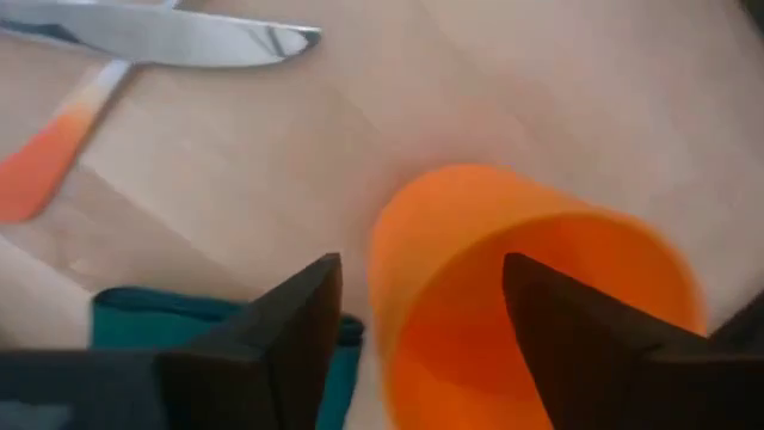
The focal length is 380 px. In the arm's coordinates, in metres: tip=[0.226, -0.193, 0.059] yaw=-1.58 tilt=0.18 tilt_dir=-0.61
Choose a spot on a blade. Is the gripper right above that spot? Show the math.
Blade: pixel (155, 35)
Where the gripper would land: (391, 223)
Gap right in the image ≈ -0.094 m
Gap up in the image ≈ 0.078 m
Image right, in the arm's axes = (cos(yaw), sin(yaw)) = (cos(-1.58), sin(-1.58)) = (-0.009, -1.000)
Image up, in the arm's axes = (-sin(yaw), cos(yaw)) = (1.000, -0.009)
Move = gap right × image right + gap up × image up = -0.094 × (-0.009, -1.000) + 0.078 × (1.000, -0.009) = (0.079, 0.093) m
New position = tip + move = (0.226, -0.193) + (0.079, 0.093) = (0.305, -0.100) m
Length of the move = √(0.079² + 0.093²) = 0.122 m
Lined up (within 0.02 m)? 0.122 ≥ 0.02, so no
